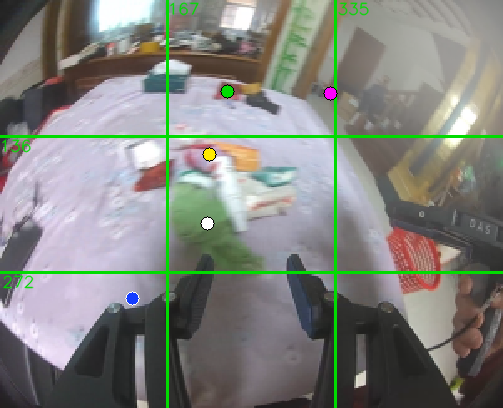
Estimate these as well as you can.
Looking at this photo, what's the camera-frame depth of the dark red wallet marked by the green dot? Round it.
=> 54 cm
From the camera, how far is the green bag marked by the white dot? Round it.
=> 21 cm
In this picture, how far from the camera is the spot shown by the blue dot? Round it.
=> 18 cm
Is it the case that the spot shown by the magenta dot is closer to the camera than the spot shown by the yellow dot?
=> No
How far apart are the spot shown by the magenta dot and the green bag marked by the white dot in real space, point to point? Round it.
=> 469 cm
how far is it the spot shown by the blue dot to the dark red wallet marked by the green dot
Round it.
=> 60 cm
